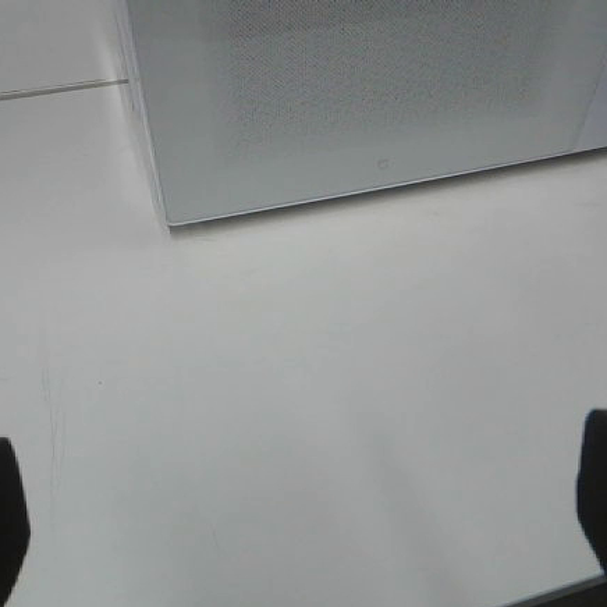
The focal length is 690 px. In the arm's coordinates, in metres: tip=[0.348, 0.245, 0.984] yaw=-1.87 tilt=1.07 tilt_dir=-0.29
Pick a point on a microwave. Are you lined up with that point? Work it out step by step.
Microwave: pixel (270, 103)
Where the gripper would land if it went straight down: below the image
Gap right in the image ≈ -0.018 m
Gap up in the image ≈ 0.341 m
Image right, in the arm's axes = (cos(yaw), sin(yaw)) = (cos(-1.87), sin(-1.87)) = (-0.295, -0.956)
Image up, in the arm's axes = (-sin(yaw), cos(yaw)) = (0.956, -0.295)
Move = gap right · image right + gap up · image up = -0.018 · (-0.295, -0.956) + 0.341 · (0.956, -0.295) = (0.331, -0.083) m
New position = tip + move = (0.348, 0.245) + (0.331, -0.083) = (0.679, 0.162) m
Distance to move = √(0.331² + (-0.083)²) = 0.341 m
Lined up (within 0.02 m)? 0.341 ≥ 0.02, so no
